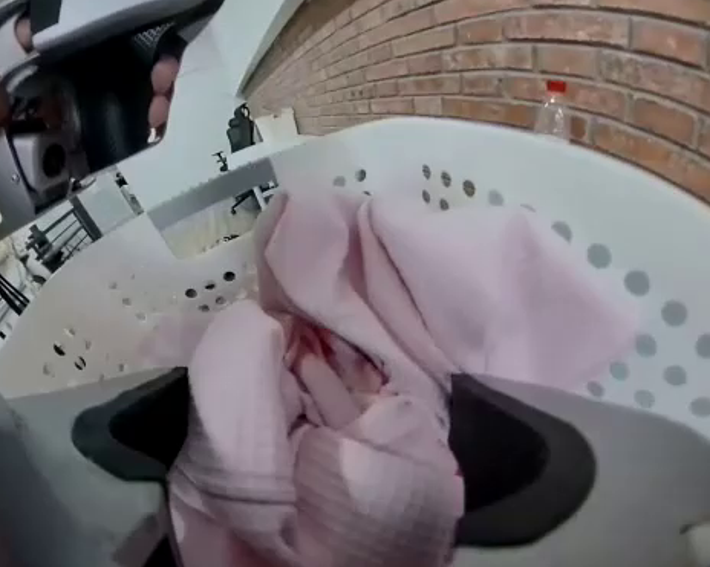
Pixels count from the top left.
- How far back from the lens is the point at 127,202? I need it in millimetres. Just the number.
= 2495
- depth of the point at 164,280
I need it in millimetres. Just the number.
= 121
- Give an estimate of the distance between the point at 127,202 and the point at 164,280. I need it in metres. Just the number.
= 4.409
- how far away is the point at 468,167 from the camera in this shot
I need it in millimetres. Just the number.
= 97
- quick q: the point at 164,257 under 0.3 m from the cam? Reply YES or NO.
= YES
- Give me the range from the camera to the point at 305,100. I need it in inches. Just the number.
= 45.9
